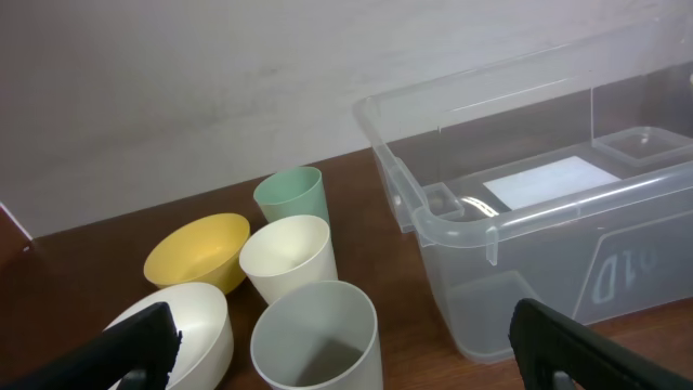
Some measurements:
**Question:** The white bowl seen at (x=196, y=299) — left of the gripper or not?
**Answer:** Yes

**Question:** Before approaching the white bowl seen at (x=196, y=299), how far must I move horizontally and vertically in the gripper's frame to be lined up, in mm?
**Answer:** Left: 141 millimetres, then down: 158 millimetres

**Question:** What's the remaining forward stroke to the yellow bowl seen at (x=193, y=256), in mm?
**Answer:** 282 millimetres

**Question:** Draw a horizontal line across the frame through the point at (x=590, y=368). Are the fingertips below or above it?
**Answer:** Above

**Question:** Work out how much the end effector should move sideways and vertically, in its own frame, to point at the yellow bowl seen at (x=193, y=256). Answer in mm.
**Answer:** Left: 189 millimetres, then down: 183 millimetres

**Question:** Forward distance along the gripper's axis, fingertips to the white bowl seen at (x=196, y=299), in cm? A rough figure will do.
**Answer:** 18 centimetres

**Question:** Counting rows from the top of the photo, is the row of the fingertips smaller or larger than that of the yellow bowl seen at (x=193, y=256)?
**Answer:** Larger

